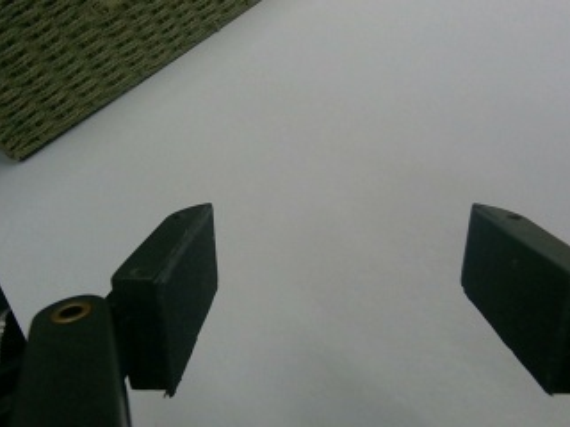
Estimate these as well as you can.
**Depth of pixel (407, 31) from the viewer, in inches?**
13.7

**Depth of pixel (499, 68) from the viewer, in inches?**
11.5

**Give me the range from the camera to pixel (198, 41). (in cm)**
41.8

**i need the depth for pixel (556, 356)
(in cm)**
6.9

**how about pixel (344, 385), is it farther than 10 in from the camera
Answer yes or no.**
no

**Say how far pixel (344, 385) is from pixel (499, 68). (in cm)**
26.1

